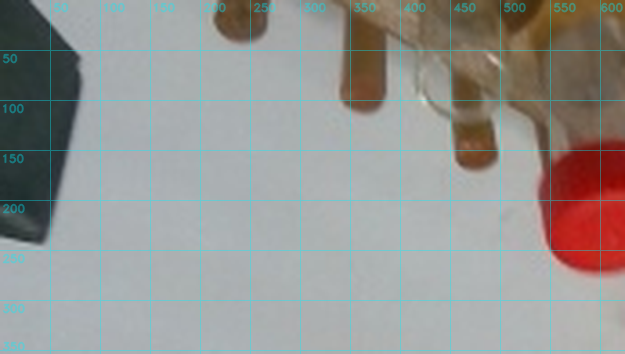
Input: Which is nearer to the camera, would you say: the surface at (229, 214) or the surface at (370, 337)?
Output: The surface at (229, 214)
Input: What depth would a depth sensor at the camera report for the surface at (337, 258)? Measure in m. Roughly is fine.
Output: About 0.32 meters
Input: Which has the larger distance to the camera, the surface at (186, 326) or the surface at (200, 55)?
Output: The surface at (186, 326)
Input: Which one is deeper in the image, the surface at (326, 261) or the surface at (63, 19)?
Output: The surface at (326, 261)
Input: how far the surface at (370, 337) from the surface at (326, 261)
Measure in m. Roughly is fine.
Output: About 0.06 meters
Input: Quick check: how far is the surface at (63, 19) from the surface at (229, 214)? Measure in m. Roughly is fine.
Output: About 0.09 meters
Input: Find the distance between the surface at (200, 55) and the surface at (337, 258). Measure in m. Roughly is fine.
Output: About 0.10 meters
